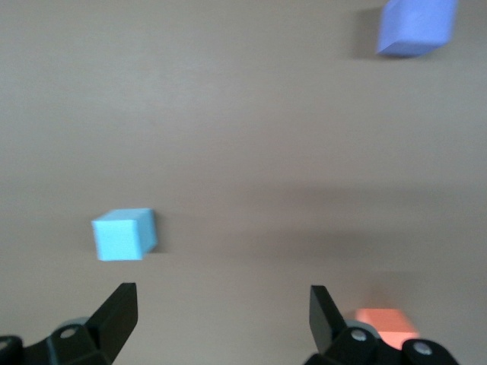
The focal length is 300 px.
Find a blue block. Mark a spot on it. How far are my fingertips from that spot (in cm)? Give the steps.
Where the fingertips would meet: at (226, 290), depth ≈ 16.4 cm
Blue block: at (125, 234), depth ≈ 40.1 cm
Ahead = object depth − fingertip depth = 40.1 − 16.4 = 23.7 cm
Right of the fingertips ≈ -15.4 cm
Down from the fingertips ≈ 1.0 cm
Total distance = √(ahead² + right² + down²) = √(23.7² + (-15.4)² + 1.0²) = 28.3 cm
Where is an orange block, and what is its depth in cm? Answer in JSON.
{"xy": [386, 325], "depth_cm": 43.4}
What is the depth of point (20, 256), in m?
0.486
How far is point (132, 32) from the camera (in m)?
0.412
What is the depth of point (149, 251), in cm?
47.4
